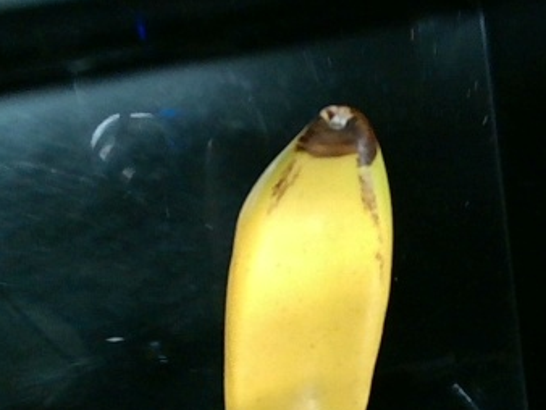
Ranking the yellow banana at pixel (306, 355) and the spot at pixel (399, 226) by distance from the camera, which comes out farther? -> The spot at pixel (399, 226).
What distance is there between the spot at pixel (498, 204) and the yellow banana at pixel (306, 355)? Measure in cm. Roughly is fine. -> Around 14 cm.
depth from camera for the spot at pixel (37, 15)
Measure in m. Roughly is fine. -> Around 0.17 m.
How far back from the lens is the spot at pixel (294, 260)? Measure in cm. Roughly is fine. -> Around 13 cm.
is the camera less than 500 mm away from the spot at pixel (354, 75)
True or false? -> True.
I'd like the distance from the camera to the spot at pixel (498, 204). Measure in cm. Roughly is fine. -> Around 25 cm.
